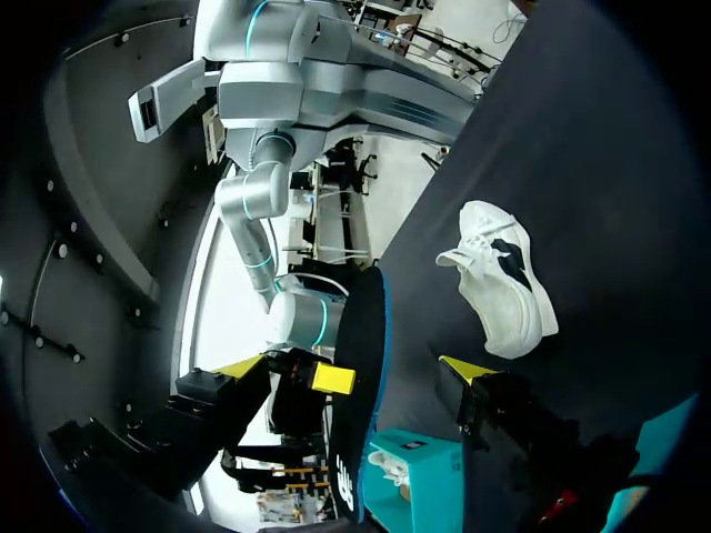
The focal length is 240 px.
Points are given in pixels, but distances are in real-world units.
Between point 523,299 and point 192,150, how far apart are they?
190.73 inches

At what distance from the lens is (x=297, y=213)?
4192 mm

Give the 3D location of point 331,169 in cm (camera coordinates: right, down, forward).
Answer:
(-40.1, -186.6, 396.1)

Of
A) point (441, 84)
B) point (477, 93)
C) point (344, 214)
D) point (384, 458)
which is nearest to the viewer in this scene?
point (384, 458)

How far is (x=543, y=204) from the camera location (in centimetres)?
26.8

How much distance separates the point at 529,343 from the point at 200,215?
164.10 inches

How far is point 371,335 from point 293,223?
156.10 inches

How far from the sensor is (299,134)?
2.071 feet

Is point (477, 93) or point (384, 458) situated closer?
point (384, 458)

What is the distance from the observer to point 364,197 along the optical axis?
362.4cm

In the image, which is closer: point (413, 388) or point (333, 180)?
point (413, 388)

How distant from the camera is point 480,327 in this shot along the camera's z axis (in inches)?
15.91

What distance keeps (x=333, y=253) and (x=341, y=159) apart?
1557mm

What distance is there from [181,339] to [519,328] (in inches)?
131.78

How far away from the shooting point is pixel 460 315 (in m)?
0.467

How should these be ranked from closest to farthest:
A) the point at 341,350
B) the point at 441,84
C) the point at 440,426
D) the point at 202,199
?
the point at 341,350
the point at 440,426
the point at 441,84
the point at 202,199

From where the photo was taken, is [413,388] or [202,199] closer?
[413,388]

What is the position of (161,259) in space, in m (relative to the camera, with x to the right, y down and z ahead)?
(-2.865, -0.193, 2.633)

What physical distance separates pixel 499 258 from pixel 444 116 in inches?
25.54

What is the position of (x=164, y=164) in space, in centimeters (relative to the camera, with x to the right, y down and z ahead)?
(-285.0, -162.2, 239.9)

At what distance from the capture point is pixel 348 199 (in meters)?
4.509

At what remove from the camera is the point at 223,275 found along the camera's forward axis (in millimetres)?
3254

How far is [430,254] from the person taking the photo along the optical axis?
596mm
